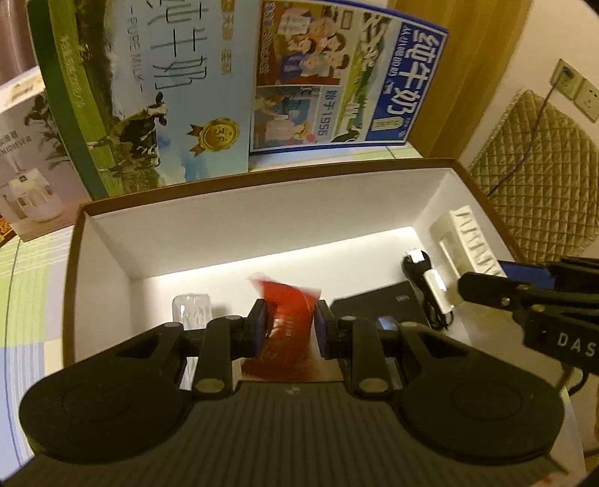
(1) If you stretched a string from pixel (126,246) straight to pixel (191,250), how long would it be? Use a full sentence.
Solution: In the real scene, pixel (126,246) and pixel (191,250) are separated by 6.0 cm, point to point.
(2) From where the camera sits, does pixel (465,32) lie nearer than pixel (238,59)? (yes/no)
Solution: No.
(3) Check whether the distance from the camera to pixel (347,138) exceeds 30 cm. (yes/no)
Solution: Yes.
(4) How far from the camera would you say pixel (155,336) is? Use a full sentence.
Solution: The depth at pixel (155,336) is 8.5 cm.
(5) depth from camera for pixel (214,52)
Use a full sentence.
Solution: The distance from the camera to pixel (214,52) is 20.6 cm.
